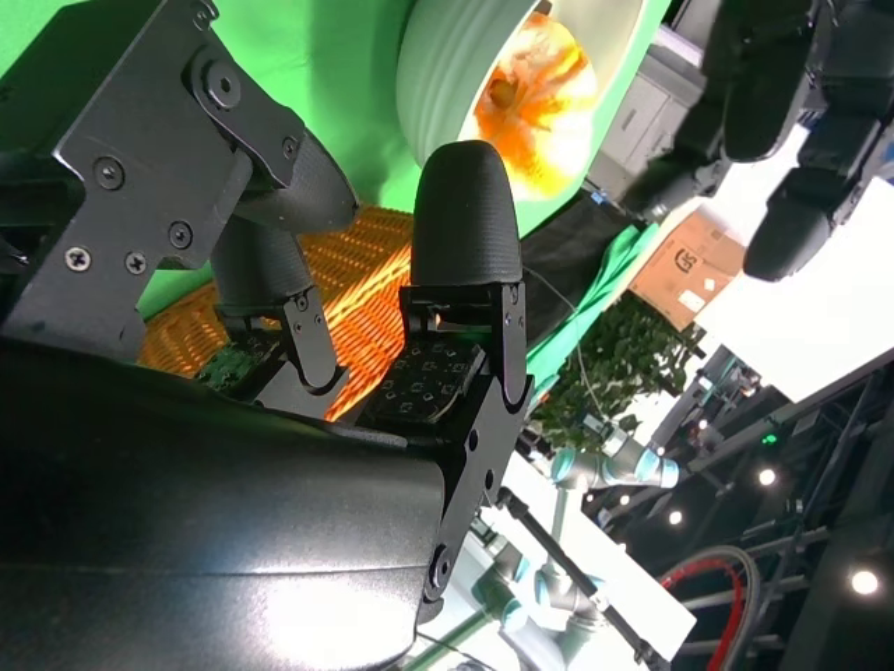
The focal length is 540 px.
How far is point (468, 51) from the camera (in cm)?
30.8
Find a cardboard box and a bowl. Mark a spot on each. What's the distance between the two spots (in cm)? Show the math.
Cardboard box: pixel (696, 259), depth ≈ 215.6 cm
Bowl: pixel (454, 38), depth ≈ 31.2 cm
Offset in the image plane ≈ 97.5 cm
Depth offset = 215.6 − 31.2 = 184.4 cm
Straight-line distance = √(offset in the image plane² + depth offset²) = √(97.5² + 184.4²) = 208.6 cm
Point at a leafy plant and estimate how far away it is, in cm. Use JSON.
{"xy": [634, 355], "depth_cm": 404.9}
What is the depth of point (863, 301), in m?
2.150
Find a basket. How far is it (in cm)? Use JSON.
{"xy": [358, 264], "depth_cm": 37.2}
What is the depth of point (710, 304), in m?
2.215
